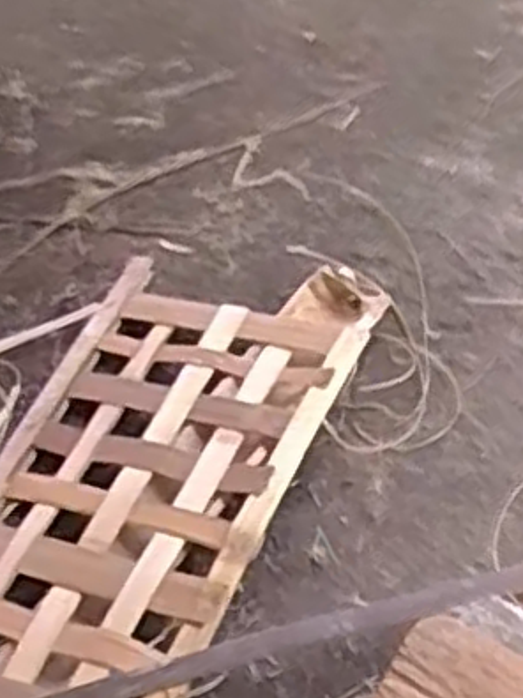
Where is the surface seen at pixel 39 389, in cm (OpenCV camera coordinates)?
(-17.0, 3.3, 87.6)

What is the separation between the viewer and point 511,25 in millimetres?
1085

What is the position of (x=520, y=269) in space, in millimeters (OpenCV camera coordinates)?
(209, -64, 895)

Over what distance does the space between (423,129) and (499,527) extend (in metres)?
0.40

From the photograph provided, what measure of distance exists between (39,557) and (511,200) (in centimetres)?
48.8

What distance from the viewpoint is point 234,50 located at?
111.3cm

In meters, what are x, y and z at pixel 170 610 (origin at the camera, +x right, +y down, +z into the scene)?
(-0.059, 0.169, 0.709)

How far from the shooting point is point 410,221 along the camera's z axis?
95.3 cm

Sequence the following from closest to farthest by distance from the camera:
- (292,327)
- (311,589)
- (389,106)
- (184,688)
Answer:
(184,688) < (311,589) < (292,327) < (389,106)

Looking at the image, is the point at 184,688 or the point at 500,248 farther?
the point at 500,248

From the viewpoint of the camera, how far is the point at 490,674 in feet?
1.75

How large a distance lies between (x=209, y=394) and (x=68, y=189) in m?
0.29

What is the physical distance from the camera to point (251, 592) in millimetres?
753

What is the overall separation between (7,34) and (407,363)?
59.5 cm

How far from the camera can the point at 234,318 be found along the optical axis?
86.9 cm

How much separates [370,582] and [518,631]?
17.0 cm

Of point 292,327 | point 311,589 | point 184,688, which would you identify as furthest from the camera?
point 292,327

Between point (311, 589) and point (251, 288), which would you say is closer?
point (311, 589)

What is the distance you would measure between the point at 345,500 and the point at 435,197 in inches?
12.18

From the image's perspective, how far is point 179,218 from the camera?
0.99 meters

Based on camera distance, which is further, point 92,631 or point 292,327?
point 292,327

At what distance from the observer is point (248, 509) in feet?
2.42

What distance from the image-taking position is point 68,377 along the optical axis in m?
0.88
